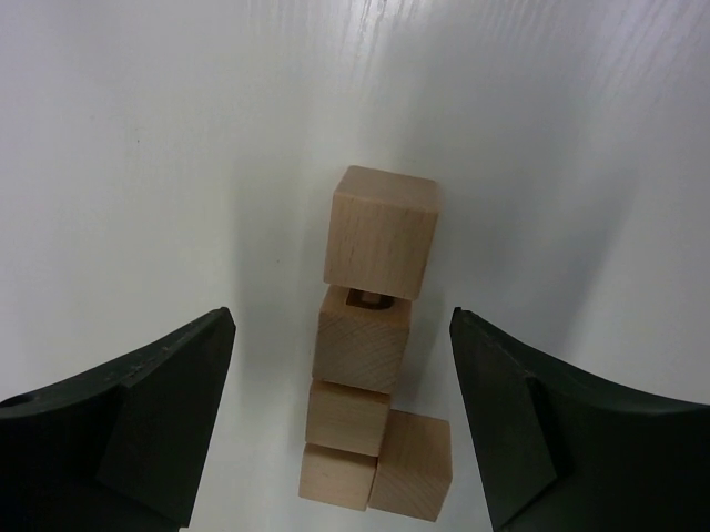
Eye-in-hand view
[request] How far to the left or right of where the gripper is pointing is the small tan wood block at (336, 477)?
[reply] Left by 0.3 centimetres
[request] So how far away from us is the plain tan wood block at (361, 340) in this picture?
[reply] 14.3 centimetres
[request] Which direction and how far sideways to align the fingertips with the plain tan wood block at (361, 340)?
[reply] Right by 0.7 centimetres
